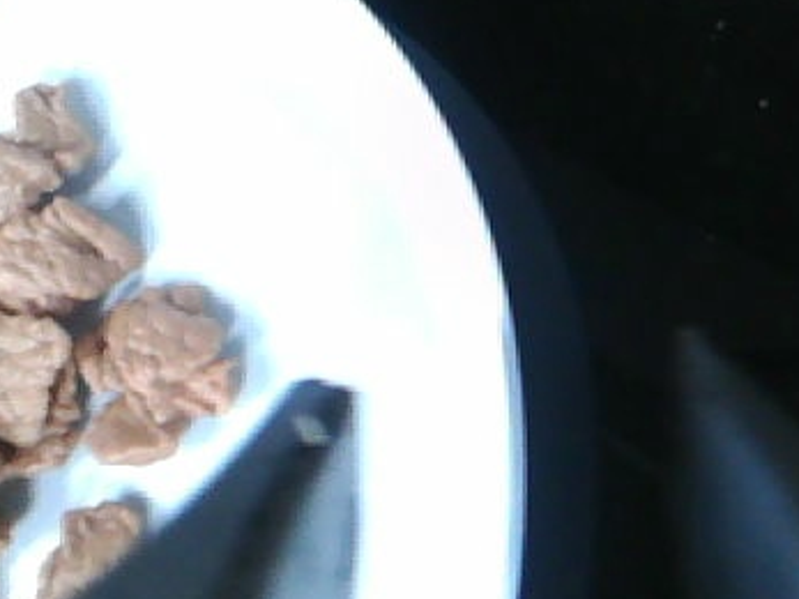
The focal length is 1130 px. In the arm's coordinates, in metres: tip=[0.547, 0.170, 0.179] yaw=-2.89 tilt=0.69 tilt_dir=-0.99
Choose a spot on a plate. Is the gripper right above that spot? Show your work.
Plate: pixel (284, 169)
Spot straight below the gripper: (602, 460)
Offset right in the picture ≈ -0.046 m
Offset up in the picture ≈ 0.044 m
Picture right, in the arm's axes = (cos(yaw), sin(yaw)) = (cos(-2.89), sin(-2.89)) = (-0.969, -0.249)
Picture up, in the arm's axes = (-sin(yaw), cos(yaw)) = (0.249, -0.969)
Move = offset right × picture right + offset up × picture up = -0.046 × (-0.969, -0.249) + 0.044 × (0.249, -0.969) = (0.056, -0.031) m
Target = tip + move = (0.547, 0.170) + (0.056, -0.031) = (0.603, 0.139) m
Distance to move = √(0.056² + (-0.031)²) = 0.064 m
Lined up (within 0.02 m)? 0.064 ≥ 0.02, so no
